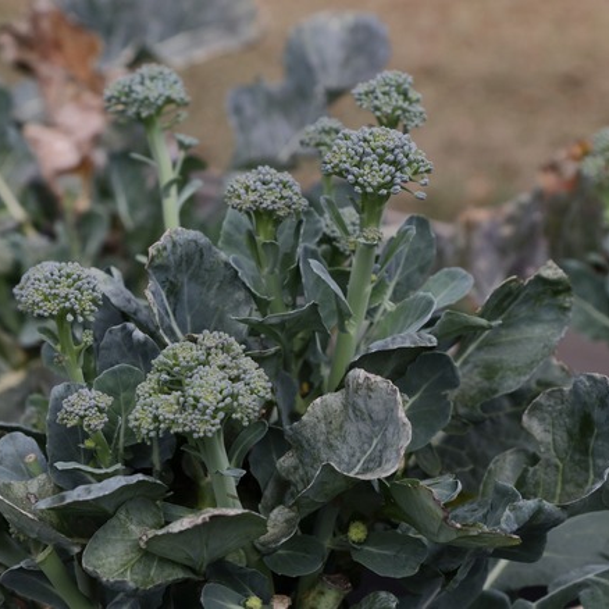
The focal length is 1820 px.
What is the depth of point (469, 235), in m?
1.15
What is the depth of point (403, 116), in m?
0.85
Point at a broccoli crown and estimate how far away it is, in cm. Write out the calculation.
Position in the image: (199, 388)
Edges: (130, 415), (260, 369)
Size in the image = sqrt((260 - 130)^2 + (415 - 369)^2) = 138 px
Actual size: about 5.9 cm
Distance from the camera = focal length * actual size / size in the image = 1820 * 5.9 / 138 = 77.8 cm
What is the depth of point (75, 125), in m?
1.30
